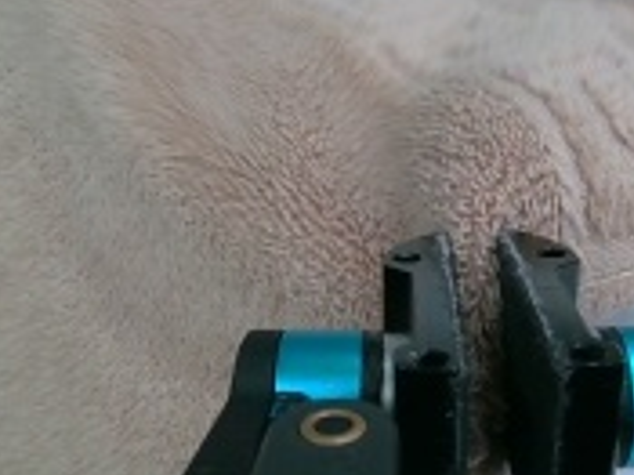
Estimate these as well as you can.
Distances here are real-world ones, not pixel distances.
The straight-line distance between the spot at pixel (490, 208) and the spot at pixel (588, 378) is 6.7 centimeters.
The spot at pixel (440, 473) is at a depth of 7.9 centimeters.
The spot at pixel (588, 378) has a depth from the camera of 7.6 centimeters.
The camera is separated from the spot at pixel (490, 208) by 14.0 centimeters.
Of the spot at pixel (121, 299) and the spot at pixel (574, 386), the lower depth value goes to the spot at pixel (574, 386).
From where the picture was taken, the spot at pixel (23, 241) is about 19.8 centimeters away.
